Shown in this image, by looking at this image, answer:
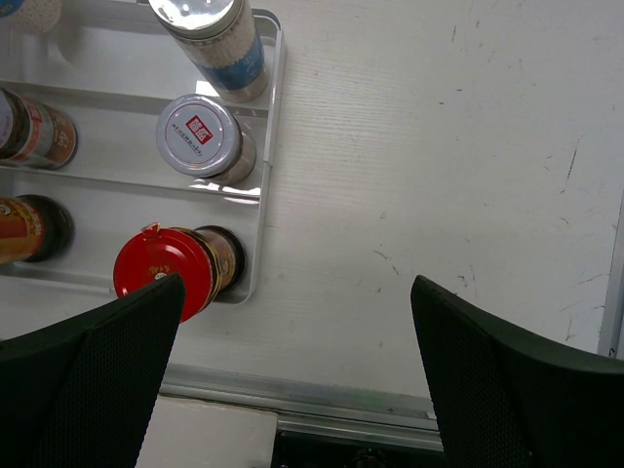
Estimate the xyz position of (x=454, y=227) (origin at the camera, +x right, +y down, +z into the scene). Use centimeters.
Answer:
(14.2, -1.2, 38.1)

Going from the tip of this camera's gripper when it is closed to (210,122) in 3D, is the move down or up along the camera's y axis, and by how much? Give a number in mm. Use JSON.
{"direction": "up", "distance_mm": 105}

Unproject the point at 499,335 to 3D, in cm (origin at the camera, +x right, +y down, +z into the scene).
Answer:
(4.3, 2.2, 8.7)

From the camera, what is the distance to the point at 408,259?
0.384 m

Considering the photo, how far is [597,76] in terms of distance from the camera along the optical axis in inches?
14.49

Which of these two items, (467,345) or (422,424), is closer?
(467,345)

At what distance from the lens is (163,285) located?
13.1 cm

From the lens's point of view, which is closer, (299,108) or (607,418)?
(607,418)

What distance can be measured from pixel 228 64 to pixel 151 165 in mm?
153

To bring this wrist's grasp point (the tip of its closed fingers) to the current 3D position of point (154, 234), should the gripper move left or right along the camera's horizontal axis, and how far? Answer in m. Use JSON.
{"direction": "left", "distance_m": 0.097}

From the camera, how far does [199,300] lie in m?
0.252

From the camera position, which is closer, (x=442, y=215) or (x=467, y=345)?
(x=467, y=345)

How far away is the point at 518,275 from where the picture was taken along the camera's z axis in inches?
15.00

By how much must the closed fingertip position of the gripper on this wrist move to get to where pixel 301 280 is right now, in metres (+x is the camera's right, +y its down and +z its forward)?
(-0.005, 0.024, 0.240)

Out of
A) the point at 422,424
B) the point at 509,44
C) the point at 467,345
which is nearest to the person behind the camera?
the point at 467,345

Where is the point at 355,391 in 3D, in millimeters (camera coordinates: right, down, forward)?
(45, 157, 395)

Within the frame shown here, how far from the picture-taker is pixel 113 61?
1.237 ft

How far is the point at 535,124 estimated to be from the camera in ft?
1.222

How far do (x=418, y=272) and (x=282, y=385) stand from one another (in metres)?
0.183

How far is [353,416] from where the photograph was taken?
400 mm

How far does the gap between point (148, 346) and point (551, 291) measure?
39.2 cm

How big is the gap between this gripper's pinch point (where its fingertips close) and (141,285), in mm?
148

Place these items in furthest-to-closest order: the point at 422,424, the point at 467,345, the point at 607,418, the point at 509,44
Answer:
the point at 422,424
the point at 509,44
the point at 467,345
the point at 607,418

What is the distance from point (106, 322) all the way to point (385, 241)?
316 millimetres

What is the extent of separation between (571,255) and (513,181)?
0.095 m

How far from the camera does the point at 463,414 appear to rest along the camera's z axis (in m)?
0.097
